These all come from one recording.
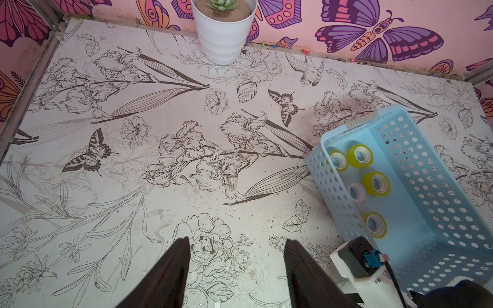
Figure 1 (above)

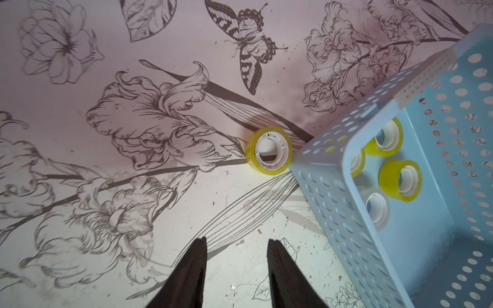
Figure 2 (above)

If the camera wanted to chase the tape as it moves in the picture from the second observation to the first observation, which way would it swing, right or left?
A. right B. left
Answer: A
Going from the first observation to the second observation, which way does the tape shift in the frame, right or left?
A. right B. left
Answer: B
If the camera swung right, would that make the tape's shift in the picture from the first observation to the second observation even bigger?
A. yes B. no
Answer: A
